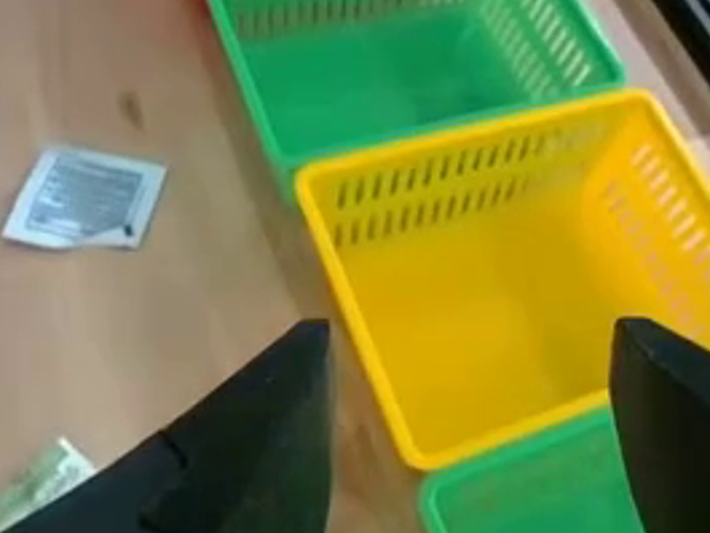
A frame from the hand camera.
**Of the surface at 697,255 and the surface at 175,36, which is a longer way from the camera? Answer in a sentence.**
Of the surface at 697,255 and the surface at 175,36, the one with the larger depth is the surface at 175,36.

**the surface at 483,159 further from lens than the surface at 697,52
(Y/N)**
N

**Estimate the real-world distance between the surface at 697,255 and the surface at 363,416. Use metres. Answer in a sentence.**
The estimated distance from the surface at 363,416 to the surface at 697,255 is 0.143m.

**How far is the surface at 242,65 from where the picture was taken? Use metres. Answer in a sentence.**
The depth at the surface at 242,65 is 0.323m.

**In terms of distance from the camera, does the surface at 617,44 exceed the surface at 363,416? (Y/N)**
Y

